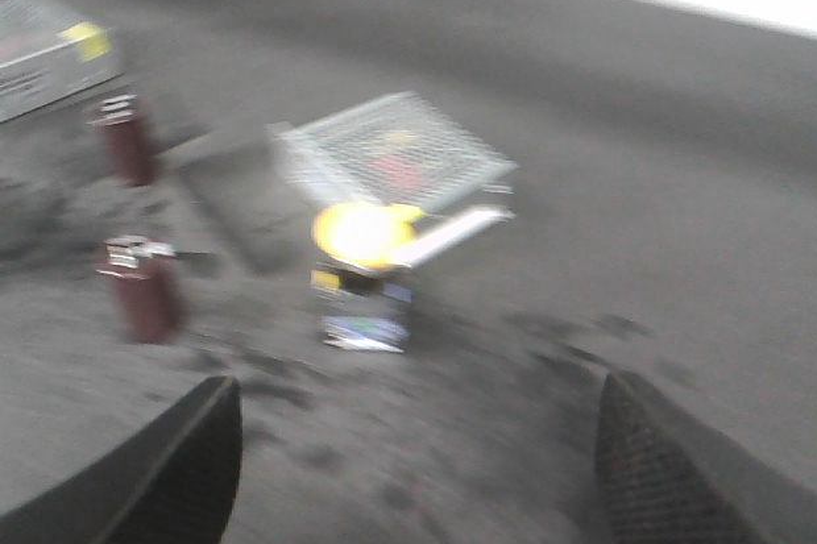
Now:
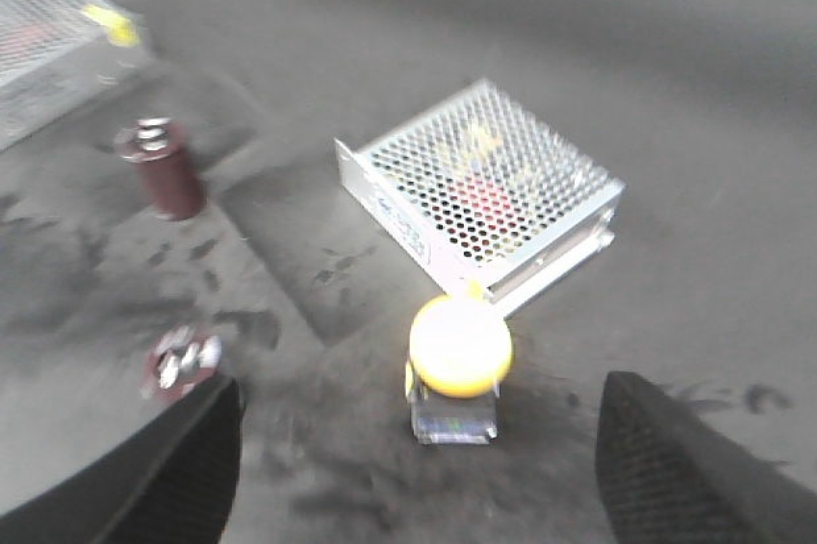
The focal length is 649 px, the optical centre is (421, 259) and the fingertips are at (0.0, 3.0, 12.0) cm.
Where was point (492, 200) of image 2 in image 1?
[405, 172]
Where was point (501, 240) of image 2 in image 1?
[411, 195]
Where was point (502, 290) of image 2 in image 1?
[413, 235]
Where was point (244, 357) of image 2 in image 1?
[189, 284]
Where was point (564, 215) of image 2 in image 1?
[468, 182]
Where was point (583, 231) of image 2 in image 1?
[483, 199]
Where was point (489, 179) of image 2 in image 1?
[403, 157]
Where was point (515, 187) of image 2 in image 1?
[426, 164]
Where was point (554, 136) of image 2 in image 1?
[461, 131]
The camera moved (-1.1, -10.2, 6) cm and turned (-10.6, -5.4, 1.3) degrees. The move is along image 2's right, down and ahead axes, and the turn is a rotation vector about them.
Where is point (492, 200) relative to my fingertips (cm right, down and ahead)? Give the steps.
Match in image 1: (405, 172)
Lens distortion: small
With the camera's turn undone = (405, 172) rotated by (10.6, 5.4, -1.3) degrees = (464, 44)
Disparity in y = 44 - 200 = -156 px
Pixels from centre = 44 - 259 = -215 px
Depth = (focal length * move down - pixels from centre * move ahead) / disparity = (649 * (-10.2) - (-215) * 6) / (-156) = (-6619.8 - (-1290)) / (-156) = -5329.8 / (-156) = 34.2 cm
Right of the camera = (x - centre x) * depth / focal length = (492 - 421) * 34.2 / 649 = 3.7 cm
Down from the camera = (y - centre y) * depth / focal length = (200 - 259) * 34.2 / 649 = -3.1 cm
Offset = (right, down, depth) - fingertips = (3.7, -3.1, 34.2) - (0.0, 3.0, 12.0) = (3.7, -6.1, 22.2) cm
Between the fingers? no
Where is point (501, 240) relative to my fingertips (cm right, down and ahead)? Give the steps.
Match in image 1: (411, 195)
Lens distortion: small
With the camera's turn undone = (411, 195) rotated by (10.6, 5.4, -1.3) degrees = (470, 69)
Disparity in y = 69 - 240 = -171 px
Pixels from centre = 69 - 259 = -190 px
Depth = (focal length * move down - pixels from centre * move ahead) / disparity = (649 * (-10.2) - (-190) * 6) / (-171) = (-6619.8 - (-1140)) / (-171) = -5479.8 / (-171) = 32.0 cm
Right of the camera = (x - centre x) * depth / focal length = (501 - 421) * 32.0 / 649 = 3.9 cm
Down from the camera = (y - centre y) * depth / focal length = (240 - 259) * 32.0 / 649 = -0.9 cm
Offset = (right, down, depth) - fingertips = (3.9, -0.9, 32.0) - (0.0, 3.0, 12.0) = (3.9, -3.9, 20.0) cm
Between the fingers? no
